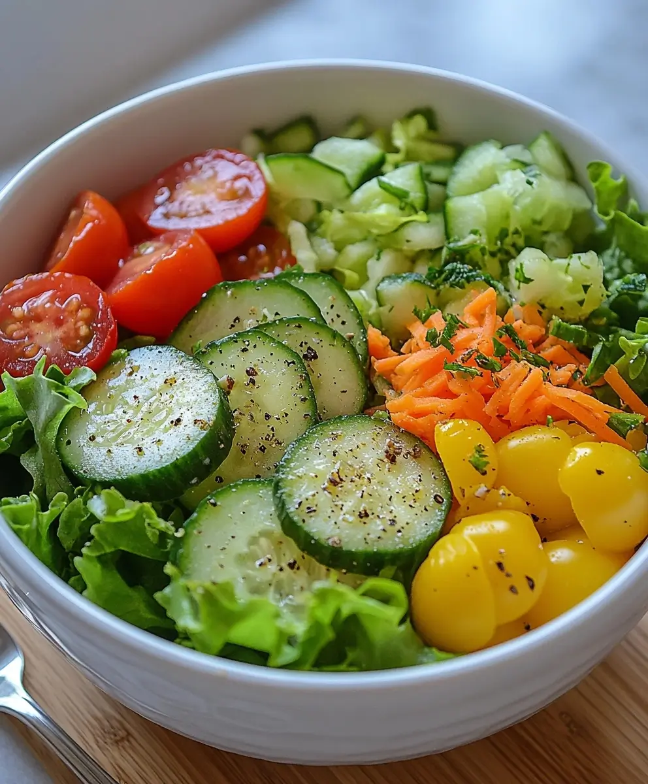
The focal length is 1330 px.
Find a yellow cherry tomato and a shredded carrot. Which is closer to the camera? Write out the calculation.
Yellow cherry tomato: at (453, 596), depth ≈ 29.9 cm
Shredded carrot: at (493, 375), depth ≈ 35.1 cm
Comparison: 29.9 < 35.1
Closer to the camera: yellow cherry tomato
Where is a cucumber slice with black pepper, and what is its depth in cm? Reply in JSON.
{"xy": [247, 546], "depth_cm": 31.2}
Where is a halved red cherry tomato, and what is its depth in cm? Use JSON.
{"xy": [208, 198], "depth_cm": 41.3}
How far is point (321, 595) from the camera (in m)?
0.29
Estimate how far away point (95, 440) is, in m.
0.34
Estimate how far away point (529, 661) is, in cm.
28.7
